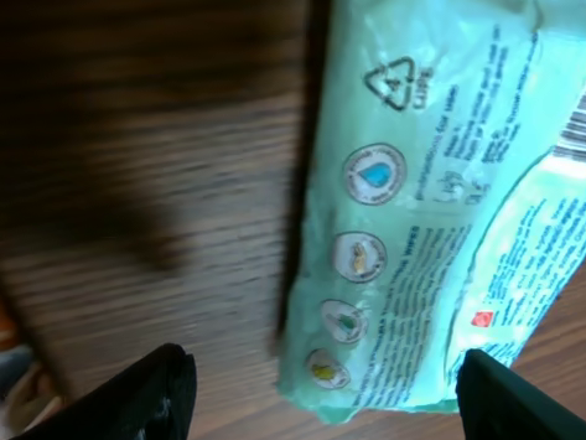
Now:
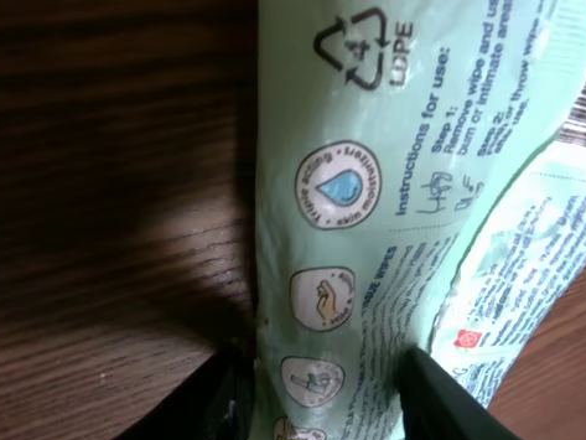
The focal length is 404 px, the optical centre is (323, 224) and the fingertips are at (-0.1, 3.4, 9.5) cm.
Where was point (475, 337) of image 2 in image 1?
[488, 317]
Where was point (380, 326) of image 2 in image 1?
[406, 298]
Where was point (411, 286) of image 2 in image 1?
[434, 268]
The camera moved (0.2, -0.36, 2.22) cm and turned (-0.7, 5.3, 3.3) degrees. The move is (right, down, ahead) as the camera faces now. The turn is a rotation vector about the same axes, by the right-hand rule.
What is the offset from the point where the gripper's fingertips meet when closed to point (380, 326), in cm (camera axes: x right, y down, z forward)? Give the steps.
Match in image 1: (406, 298)
Lens distortion: small
Corrected for the turn = (406, 298) rotated by (0.7, -5.3, -3.3) degrees = (371, 288)
Disparity in y = 288 − 326 = -38 px
Pixels from centre = 288 − 224 = 64 px
Depth = (focal length × move down − pixels from centre × move ahead) / disparity = (404 × (-0.36) − 64 × 2.22) / (-38) = (-145.44 − 142.08) / (-38) = -287.52 / (-38) = 7.6 cm
Right of the camera = (x − centre x) × depth / focal length = (380 − 323) × 7.6 / 404 = 1.1 cm
Down from the camera = (y − centre y) × depth / focal length = (326 − 224) × 7.6 / 404 = 1.9 cm
Offset = (right, down, depth) − fingertips = (1.1, 1.9, 7.6) − (-0.1, 3.4, 9.5) = (1.2, -1.5, -1.9) cm
Between the fingers? no
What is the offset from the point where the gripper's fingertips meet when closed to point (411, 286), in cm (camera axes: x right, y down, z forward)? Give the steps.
Match in image 1: (434, 268)
Lens distortion: small
Corrected for the turn = (434, 268) rotated by (0.7, -5.3, -3.3) degrees = (397, 257)
Disparity in y = 257 − 286 = -29 px
Pixels from centre = 257 − 224 = 33 px
Depth = (focal length × move down − pixels from centre × move ahead) / disparity = (404 × (-0.36) − 33 × 2.22) / (-29) = (-145.44 − 73.26) / (-29) = -218.7 / (-29) = 7.5 cm
Right of the camera = (x − centre x) × depth / focal length = (411 − 323) × 7.5 / 404 = 1.6 cm
Down from the camera = (y − centre y) × depth / focal length = (286 − 224) × 7.5 / 404 = 1.2 cm
Offset = (right, down, depth) − fingertips = (1.6, 1.2, 7.5) − (-0.1, 3.4, 9.5) = (1.7, -2.2, -2.0) cm
Between the fingers? no
